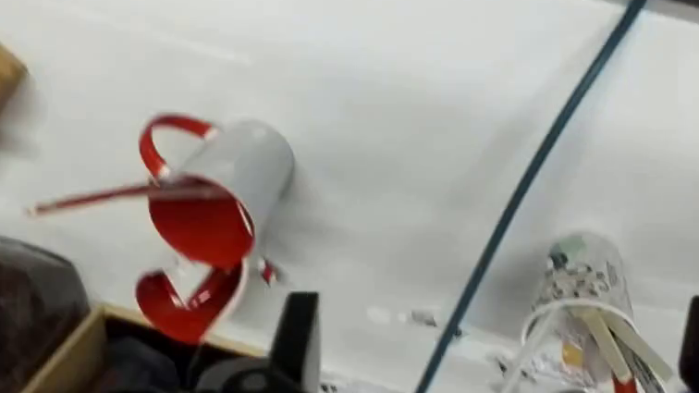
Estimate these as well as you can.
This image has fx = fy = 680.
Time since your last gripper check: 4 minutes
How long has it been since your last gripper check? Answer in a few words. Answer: 4 minutes
Is it the case that the spot at pixel column 380, row 3 is closer to the camera than the spot at pixel column 435, row 237? Answer: Yes.
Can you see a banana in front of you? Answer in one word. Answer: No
Give the depth of the cup seen at column 582, row 272 relative to the camera. Answer: About 51.2 cm.
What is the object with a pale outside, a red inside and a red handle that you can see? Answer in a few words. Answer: A mug
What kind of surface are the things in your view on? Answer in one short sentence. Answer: They are on a plain white surface.
Which lies at a shorter distance from the camera: the spot at pixel column 214, row 192 or the spot at pixel column 578, row 95? Answer: The spot at pixel column 578, row 95.
